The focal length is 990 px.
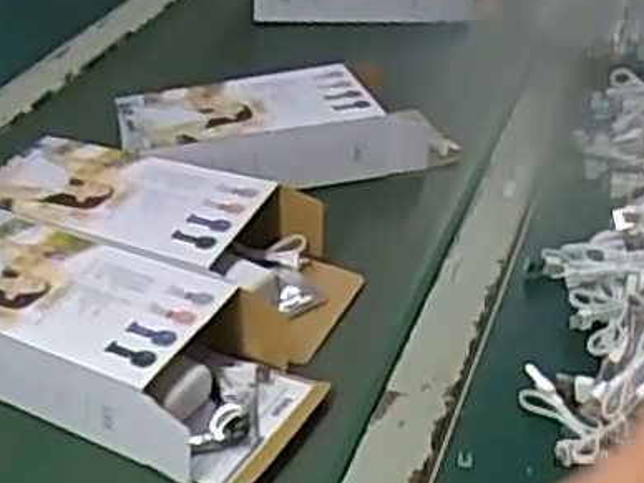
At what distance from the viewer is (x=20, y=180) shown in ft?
2.179

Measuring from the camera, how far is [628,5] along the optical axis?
0.855 meters

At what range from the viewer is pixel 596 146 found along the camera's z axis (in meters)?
0.737

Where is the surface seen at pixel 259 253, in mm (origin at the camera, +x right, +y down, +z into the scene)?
(-41, 8, 659)

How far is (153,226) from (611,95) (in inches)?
14.63

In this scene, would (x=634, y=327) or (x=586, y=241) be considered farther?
(x=586, y=241)

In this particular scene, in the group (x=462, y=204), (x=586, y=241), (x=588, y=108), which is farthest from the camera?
(x=588, y=108)

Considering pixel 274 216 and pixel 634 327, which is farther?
pixel 274 216

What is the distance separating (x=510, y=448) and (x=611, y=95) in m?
0.353

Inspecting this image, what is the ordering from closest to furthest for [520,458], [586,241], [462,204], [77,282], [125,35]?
1. [520,458]
2. [77,282]
3. [586,241]
4. [462,204]
5. [125,35]

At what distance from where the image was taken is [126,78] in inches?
36.83

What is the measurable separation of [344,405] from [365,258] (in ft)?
0.472

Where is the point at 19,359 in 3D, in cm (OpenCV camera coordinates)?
(-16.6, 6.5, 53.9)

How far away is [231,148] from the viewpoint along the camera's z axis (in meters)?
0.709

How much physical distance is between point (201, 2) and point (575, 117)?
414mm

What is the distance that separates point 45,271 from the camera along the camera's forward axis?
0.581 meters

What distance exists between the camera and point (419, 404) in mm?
549

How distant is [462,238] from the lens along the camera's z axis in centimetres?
68.5

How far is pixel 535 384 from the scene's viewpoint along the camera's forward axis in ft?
1.796

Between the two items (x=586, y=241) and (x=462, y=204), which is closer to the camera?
(x=586, y=241)

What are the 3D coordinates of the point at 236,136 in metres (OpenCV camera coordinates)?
(-0.061, -0.075, 0.712)

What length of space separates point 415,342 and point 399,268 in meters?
0.080

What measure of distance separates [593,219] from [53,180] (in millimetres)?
359
